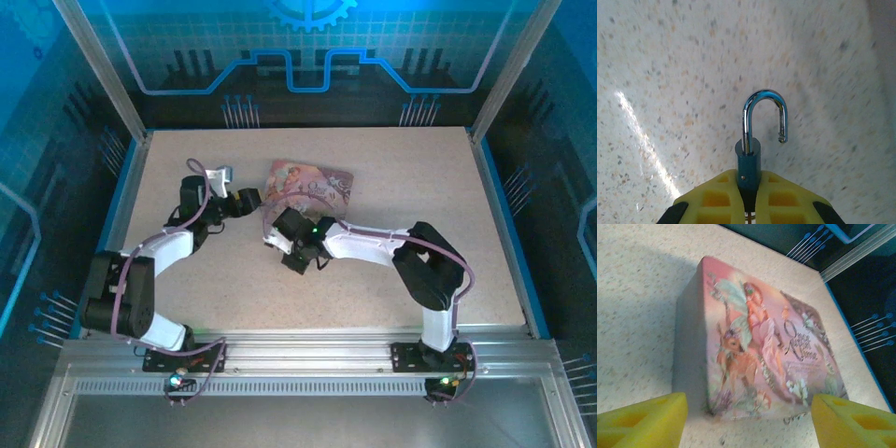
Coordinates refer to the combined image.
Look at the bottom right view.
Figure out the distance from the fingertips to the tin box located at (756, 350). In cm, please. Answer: approximately 10.2 cm
